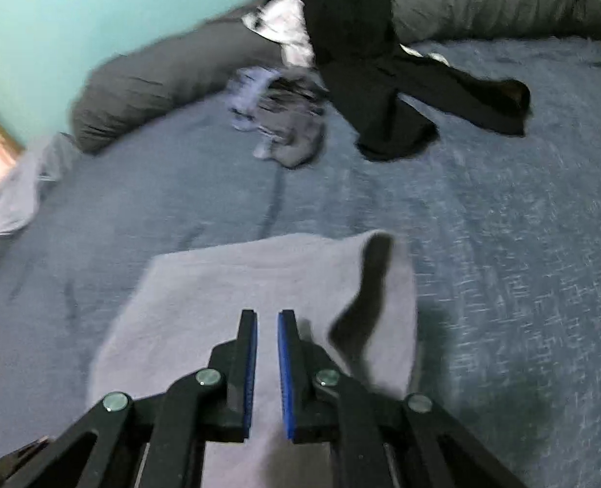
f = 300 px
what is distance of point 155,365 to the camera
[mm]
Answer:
181
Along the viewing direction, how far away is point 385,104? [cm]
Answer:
36.8
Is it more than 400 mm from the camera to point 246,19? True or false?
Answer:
true
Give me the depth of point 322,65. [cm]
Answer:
53.6
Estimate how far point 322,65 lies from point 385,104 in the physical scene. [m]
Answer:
0.254
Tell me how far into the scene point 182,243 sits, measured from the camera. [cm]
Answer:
36.0
